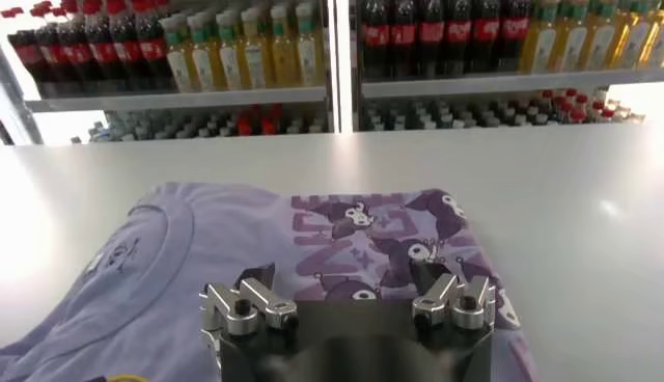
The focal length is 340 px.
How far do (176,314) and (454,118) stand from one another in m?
1.099

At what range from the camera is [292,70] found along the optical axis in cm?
95.4

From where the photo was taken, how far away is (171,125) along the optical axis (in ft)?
3.952

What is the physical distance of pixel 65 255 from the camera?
0.914ft

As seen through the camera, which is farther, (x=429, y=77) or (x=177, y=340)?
(x=429, y=77)

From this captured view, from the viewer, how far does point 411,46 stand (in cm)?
91.2

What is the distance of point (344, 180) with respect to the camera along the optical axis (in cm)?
36.0

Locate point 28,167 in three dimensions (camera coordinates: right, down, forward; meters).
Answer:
(-0.388, -0.031, 0.425)

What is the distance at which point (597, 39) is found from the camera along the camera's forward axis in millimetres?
869

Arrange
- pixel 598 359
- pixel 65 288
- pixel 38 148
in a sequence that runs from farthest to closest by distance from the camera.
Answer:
1. pixel 38 148
2. pixel 65 288
3. pixel 598 359

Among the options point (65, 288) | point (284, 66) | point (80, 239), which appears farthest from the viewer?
point (284, 66)

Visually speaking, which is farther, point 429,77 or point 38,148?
point 429,77

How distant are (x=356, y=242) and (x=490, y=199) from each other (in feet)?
0.491

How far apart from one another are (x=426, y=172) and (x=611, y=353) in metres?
0.218

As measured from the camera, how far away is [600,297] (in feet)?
0.709

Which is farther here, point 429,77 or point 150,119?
point 150,119

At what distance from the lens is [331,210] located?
0.912 feet

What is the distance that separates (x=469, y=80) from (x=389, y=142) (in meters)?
0.609

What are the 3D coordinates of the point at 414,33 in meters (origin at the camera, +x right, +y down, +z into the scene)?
(0.209, -0.421, 0.898)

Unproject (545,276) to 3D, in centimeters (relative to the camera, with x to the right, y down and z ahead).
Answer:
(14.5, 5.8, 23.3)

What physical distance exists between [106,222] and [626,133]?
60.1cm

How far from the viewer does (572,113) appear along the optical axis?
0.989 meters

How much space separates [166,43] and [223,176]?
2.512 feet
